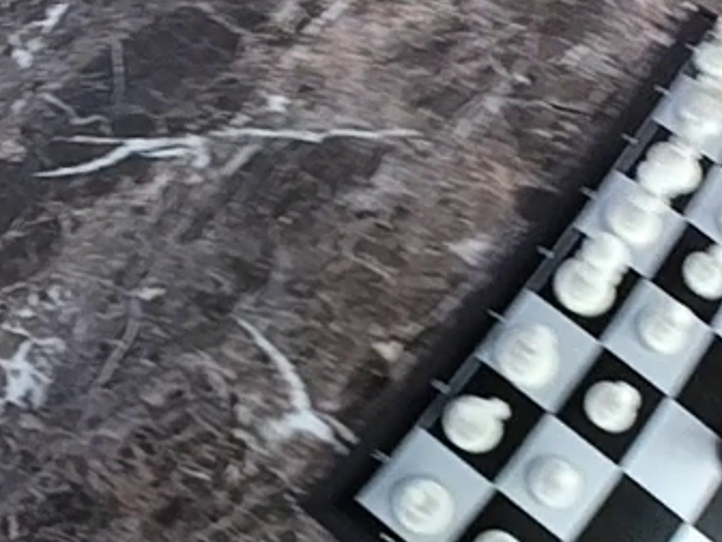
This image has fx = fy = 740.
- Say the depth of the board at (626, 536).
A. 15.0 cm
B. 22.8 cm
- B
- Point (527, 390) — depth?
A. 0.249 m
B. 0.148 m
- A
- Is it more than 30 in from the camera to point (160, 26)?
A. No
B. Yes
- A
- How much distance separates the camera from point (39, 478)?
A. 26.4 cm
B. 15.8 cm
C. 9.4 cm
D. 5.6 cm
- A
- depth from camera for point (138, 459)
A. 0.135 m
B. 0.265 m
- B
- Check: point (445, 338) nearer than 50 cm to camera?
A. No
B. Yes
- B
